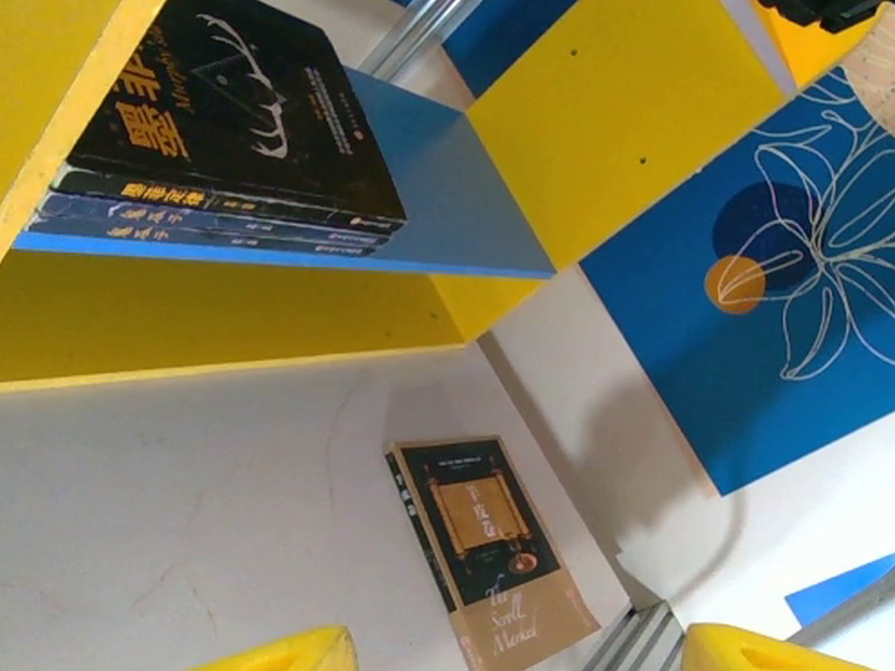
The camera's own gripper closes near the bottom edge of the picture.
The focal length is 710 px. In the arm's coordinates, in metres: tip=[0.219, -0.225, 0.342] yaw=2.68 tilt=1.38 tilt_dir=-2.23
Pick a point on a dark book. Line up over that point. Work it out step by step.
Dark book: pixel (231, 116)
Where the gripper would land: below the picture
Error right in the picture: about -0.071 m
Error up in the picture: about 0.312 m
Picture right, in the arm's axes = (cos(yaw), sin(yaw)) = (cos(2.68), sin(2.68)) = (-0.895, 0.445)
Picture up, in the arm's axes = (-sin(yaw), cos(yaw)) = (-0.445, -0.895)
Move = error right * picture right + error up * picture up = -0.071 * (-0.895, 0.445) + 0.312 * (-0.445, -0.895) = (-0.075, -0.311) m
New position = tip + move = (0.219, -0.225) + (-0.075, -0.311) = (0.144, -0.536) m
Length of the move = sqrt((-0.075)^2 + (-0.311)^2) = 0.320 m
Lined up to begin with (within 0.02 m)? 0.320 >= 0.02, so no
